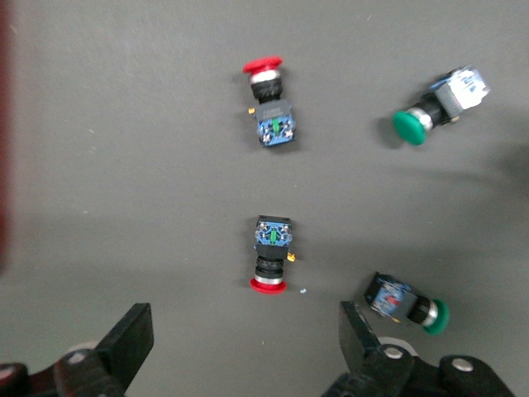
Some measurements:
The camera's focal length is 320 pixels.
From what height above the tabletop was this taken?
about 33.3 centimeters
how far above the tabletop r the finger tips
about 18.4 centimeters
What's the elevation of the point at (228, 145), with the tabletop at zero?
about 0.0 centimeters
